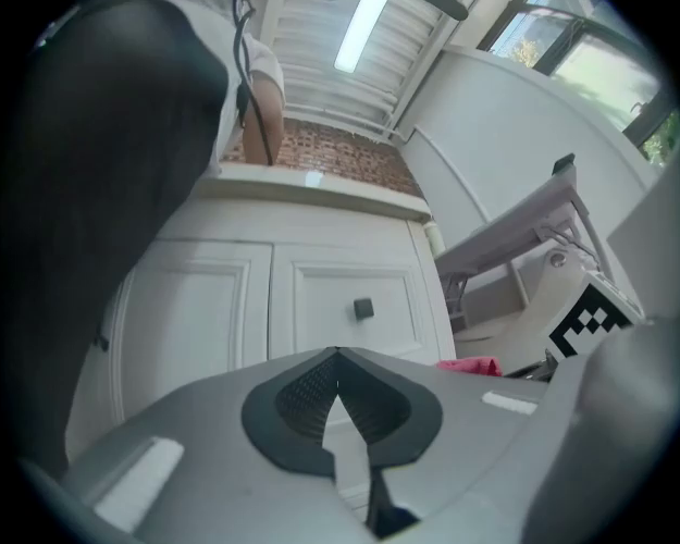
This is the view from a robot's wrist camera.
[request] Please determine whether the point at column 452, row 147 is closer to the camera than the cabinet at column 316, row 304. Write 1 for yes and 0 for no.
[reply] 0
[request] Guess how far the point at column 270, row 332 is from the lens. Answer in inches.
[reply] 7.9 inches.
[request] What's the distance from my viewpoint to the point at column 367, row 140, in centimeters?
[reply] 155.7 centimeters.
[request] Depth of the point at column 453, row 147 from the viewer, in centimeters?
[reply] 107.2 centimeters.
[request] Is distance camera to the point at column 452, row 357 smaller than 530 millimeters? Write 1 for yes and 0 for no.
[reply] 1
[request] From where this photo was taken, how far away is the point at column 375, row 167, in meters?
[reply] 1.355 meters.
